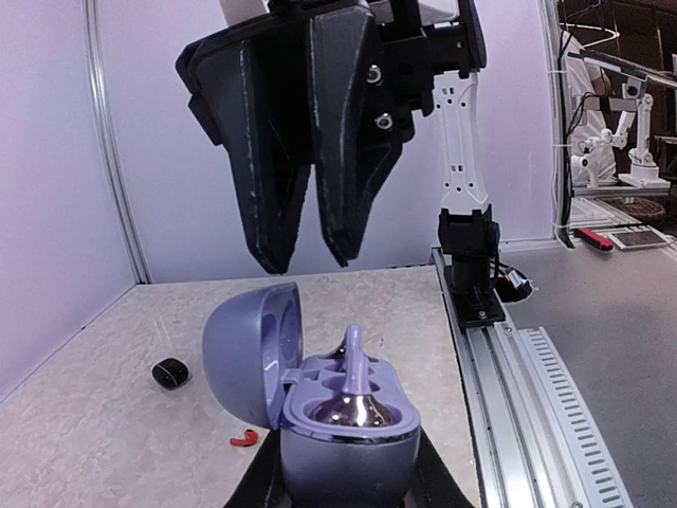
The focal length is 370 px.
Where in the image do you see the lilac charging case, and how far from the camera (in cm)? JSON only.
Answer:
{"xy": [349, 450], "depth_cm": 5.7}

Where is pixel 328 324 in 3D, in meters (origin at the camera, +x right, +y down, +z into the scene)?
(-0.017, 0.107, 0.566)

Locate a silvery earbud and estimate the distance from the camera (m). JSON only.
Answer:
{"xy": [355, 386], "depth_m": 0.068}

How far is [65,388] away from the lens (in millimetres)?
451

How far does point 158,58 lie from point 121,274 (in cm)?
53.0

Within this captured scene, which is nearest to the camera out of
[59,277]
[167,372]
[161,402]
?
[161,402]

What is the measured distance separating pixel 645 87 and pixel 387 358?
0.795m

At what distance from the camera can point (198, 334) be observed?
582 millimetres

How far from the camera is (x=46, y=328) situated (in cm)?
57.5

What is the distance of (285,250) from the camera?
0.343 ft

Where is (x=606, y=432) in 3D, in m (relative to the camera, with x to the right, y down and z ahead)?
(0.263, 0.175, 0.273)

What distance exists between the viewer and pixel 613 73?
579mm

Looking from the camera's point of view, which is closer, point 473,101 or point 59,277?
point 473,101

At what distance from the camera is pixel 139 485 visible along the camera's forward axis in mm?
296

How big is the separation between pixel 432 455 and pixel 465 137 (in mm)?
467

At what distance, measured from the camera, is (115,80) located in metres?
0.727

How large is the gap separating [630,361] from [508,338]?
6.76 inches

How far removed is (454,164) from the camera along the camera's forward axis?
0.492 meters

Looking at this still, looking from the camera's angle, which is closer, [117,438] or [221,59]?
[221,59]
